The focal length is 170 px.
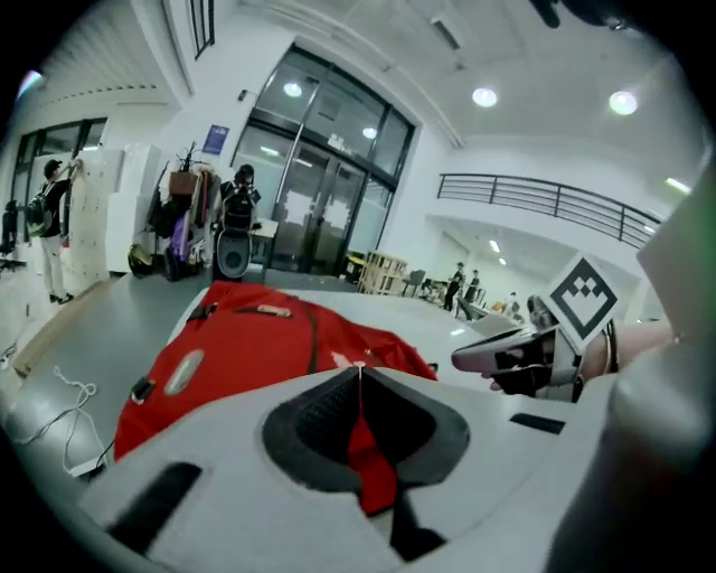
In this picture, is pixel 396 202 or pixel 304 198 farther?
pixel 396 202

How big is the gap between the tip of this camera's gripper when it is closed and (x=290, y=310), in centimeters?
16.2

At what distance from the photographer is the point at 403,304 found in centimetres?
87.6

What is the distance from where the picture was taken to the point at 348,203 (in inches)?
134.31

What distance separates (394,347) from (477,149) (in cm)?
580.0

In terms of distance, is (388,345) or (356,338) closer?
(356,338)

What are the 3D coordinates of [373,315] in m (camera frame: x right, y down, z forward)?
(0.058, 0.109, 0.634)

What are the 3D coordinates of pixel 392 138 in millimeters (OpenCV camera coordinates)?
(838, -3635, 3323)

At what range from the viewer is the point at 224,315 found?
0.184m

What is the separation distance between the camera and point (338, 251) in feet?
12.265

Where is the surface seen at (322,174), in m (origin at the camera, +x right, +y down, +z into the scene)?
(-0.675, -2.160, 2.869)

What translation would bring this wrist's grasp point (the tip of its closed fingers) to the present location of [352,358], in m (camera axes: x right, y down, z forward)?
(-0.016, 0.062, 0.147)

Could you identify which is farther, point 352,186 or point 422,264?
point 422,264

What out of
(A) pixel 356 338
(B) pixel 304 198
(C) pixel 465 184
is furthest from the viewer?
(C) pixel 465 184

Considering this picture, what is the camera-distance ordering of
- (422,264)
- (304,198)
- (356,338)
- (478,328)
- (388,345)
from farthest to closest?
(422,264), (304,198), (478,328), (388,345), (356,338)

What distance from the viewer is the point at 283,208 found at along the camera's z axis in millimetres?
2755

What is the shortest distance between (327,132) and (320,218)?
1.734 metres

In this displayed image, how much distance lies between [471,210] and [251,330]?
15.564ft

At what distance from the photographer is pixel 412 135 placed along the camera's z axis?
3.492 metres

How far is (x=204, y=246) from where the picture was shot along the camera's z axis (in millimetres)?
1861

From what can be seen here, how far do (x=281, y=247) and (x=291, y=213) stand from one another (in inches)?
26.74

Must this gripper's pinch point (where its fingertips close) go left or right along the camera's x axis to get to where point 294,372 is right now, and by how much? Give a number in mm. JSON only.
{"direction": "left", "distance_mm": 67}

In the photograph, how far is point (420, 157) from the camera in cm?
348.4

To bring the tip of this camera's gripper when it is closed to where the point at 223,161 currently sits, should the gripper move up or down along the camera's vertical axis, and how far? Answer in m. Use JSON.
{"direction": "up", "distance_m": 1.860}

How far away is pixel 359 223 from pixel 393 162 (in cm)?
183.8

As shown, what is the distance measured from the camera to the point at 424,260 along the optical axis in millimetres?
5029

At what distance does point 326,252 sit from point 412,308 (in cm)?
300.0
